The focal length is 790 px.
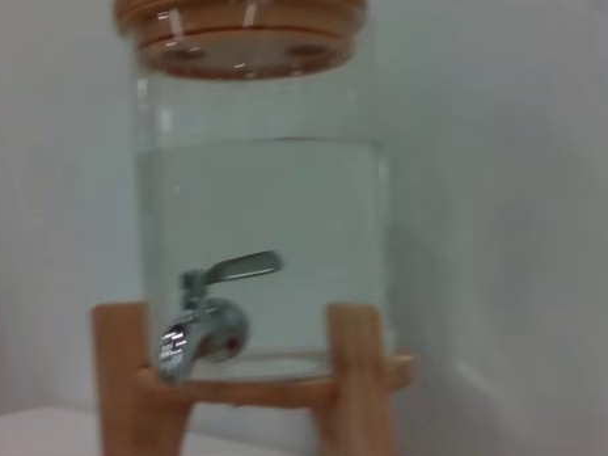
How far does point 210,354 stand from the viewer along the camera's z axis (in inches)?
16.22

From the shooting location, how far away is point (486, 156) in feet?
1.80

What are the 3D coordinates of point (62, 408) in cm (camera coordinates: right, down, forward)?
(-27.4, 20.4, 90.5)

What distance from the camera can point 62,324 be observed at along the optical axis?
90.0 cm

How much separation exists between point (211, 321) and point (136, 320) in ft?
0.33

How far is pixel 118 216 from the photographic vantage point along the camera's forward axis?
821mm

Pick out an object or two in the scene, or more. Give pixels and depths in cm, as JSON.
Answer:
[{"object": "faucet", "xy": [203, 315], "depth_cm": 40.7}]

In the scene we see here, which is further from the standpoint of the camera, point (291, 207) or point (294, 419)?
point (294, 419)

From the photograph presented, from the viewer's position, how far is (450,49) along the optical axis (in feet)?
1.85

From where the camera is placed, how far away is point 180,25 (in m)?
0.44

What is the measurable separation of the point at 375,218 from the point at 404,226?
13.9cm

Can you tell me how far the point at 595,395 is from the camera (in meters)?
0.51

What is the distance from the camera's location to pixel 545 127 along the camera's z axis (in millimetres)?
520

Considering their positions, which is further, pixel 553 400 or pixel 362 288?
pixel 553 400

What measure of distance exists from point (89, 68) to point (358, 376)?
0.56 m

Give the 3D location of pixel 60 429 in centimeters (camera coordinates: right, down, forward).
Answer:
(-24.6, 20.3, 80.9)

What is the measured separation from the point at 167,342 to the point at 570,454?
0.29 metres

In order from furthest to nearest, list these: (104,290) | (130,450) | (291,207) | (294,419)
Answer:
(104,290), (294,419), (130,450), (291,207)
